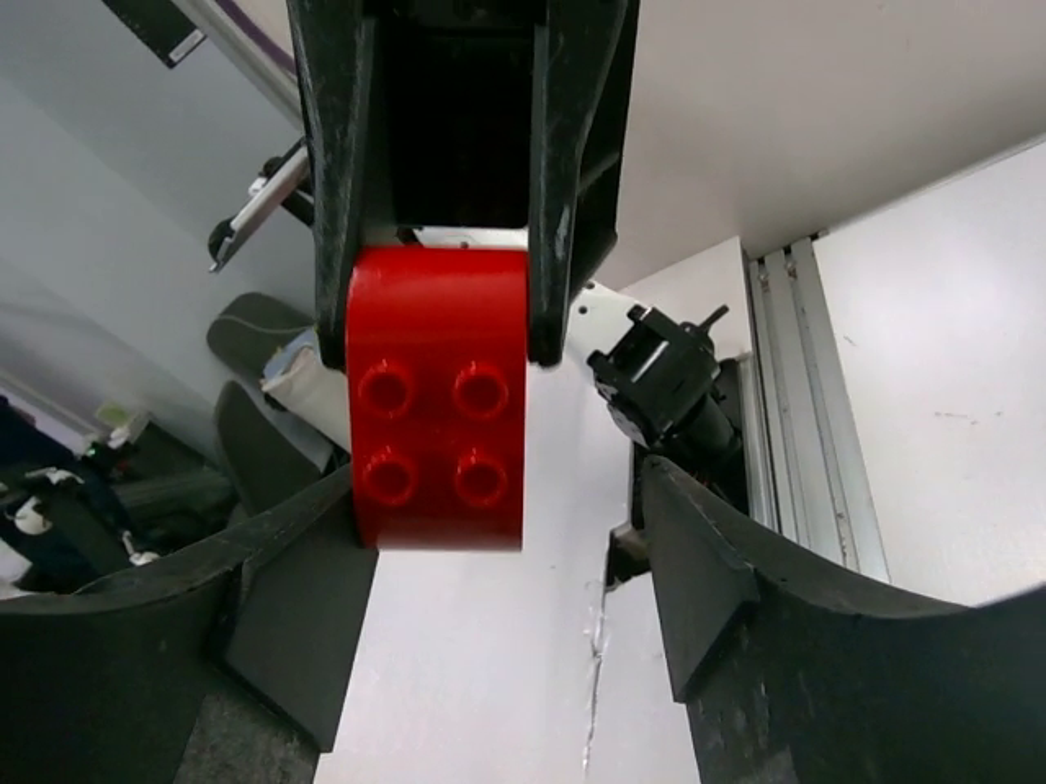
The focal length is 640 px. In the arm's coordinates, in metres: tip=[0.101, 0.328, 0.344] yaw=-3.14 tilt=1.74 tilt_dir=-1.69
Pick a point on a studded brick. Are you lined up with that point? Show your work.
Studded brick: pixel (438, 400)
Where the gripper would land, going straight down: (512, 469)
Offset right in the picture ~ 0.012 m (as if seen from straight overhead; perspective puts the point's pixel left of the landing spot)
Offset up in the picture ~ -0.020 m (as if seen from straight overhead; perspective puts the point's pixel above the landing spot)
Picture right, in the arm's axes = (cos(yaw), sin(yaw)) = (cos(-3.14), sin(-3.14)) = (-1.000, -0.002)
Picture up, in the arm's axes = (-sin(yaw), cos(yaw)) = (0.002, -1.000)
Move = offset right * picture right + offset up * picture up = 0.012 * (-1.000, -0.002) + (-0.020) * (0.002, -1.000) = (-0.012, 0.020) m
New position = tip + move = (0.101, 0.328) + (-0.012, 0.020) = (0.089, 0.348) m
Length of the move = sqrt((-0.012)**2 + 0.020**2) = 0.023 m
Lined up (within 0.02 m)? 0.023 >= 0.02, so no
